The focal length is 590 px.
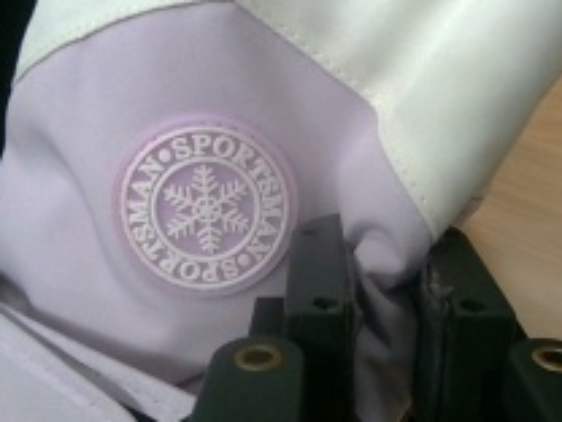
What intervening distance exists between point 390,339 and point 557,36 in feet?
0.16

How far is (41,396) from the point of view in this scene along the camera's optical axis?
0.292 feet

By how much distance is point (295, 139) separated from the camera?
0.09 metres

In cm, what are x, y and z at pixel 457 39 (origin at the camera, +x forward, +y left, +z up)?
(8.0, -2.4, 2.4)

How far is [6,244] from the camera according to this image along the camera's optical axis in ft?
0.33

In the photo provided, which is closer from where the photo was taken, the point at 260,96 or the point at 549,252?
the point at 260,96

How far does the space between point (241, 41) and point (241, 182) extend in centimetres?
2.1

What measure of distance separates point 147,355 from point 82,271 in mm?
17

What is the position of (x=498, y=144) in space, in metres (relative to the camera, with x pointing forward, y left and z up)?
(0.083, -0.031, 0.009)

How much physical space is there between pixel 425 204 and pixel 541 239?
23.5 cm

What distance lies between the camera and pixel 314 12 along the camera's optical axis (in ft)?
0.28

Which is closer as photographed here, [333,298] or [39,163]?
[333,298]

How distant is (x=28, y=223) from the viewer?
9.8cm

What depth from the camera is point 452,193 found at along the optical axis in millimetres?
83

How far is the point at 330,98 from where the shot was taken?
88 mm

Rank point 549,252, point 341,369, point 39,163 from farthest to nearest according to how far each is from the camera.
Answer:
1. point 549,252
2. point 39,163
3. point 341,369

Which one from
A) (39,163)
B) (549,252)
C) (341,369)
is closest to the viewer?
(341,369)

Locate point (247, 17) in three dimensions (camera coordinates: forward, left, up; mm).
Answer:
(88, 5, 28)

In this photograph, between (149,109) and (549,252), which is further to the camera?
(549,252)

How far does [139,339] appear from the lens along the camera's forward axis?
0.09 m

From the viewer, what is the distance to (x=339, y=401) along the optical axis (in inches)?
2.91
